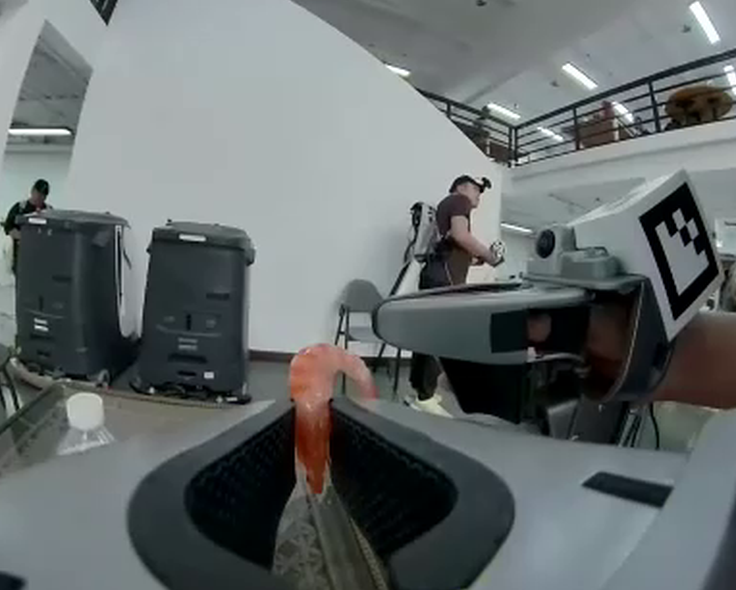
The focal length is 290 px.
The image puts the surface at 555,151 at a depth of 474 centimetres.
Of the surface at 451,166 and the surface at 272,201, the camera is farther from the surface at 451,166.
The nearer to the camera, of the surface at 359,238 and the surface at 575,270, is the surface at 575,270.
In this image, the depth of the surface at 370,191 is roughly 225 centimetres.
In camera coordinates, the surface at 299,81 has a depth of 186 centimetres.
